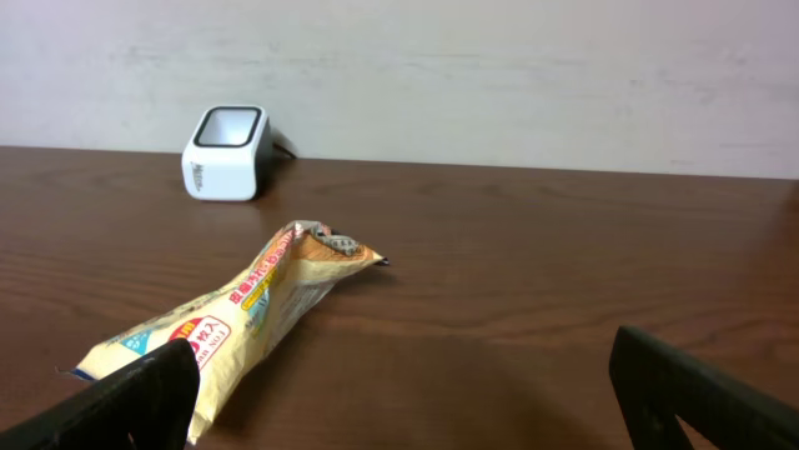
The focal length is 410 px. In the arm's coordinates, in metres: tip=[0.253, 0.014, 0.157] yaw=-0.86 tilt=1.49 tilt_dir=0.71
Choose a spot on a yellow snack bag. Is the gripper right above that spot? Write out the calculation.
Yellow snack bag: pixel (234, 323)
Going straight down, the gripper lands: below the picture
Error right in the picture ≈ -0.093 m
Error up in the picture ≈ 0.109 m
Picture right, in the arm's axes = (cos(yaw), sin(yaw)) = (cos(-0.86), sin(-0.86)) = (0.652, -0.758)
Picture up, in the arm's axes = (-sin(yaw), cos(yaw)) = (0.758, 0.652)
Move = error right × picture right + error up × picture up = -0.093 × (0.652, -0.758) + 0.109 × (0.758, 0.652) = (0.022, 0.142) m
Target = tip + move = (0.253, 0.014) + (0.022, 0.142) = (0.275, 0.156) m
Length of the move = √(0.022² + 0.142²) = 0.144 m
Lined up (within 0.02 m)? 0.144 ≥ 0.02, so no
